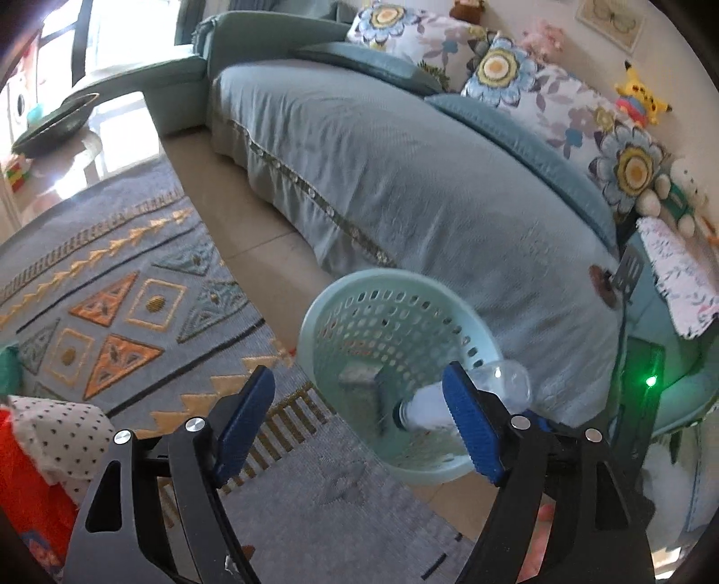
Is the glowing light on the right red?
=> No, it's green.
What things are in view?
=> Sofa, cushions, basket, bottle, patterned cloth, plush toys, gripper
I wonder if the pale green perforated basket at (x=342, y=292) is further away from the camera than the blue-grey sofa at (x=405, y=180). Yes or no?
=> No
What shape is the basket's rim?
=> Round
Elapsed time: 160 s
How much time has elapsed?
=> 160 seconds have elapsed.
Using depth, how far is the pale green perforated basket at (x=342, y=292) from the point at (x=356, y=227)?
=> 296 millimetres
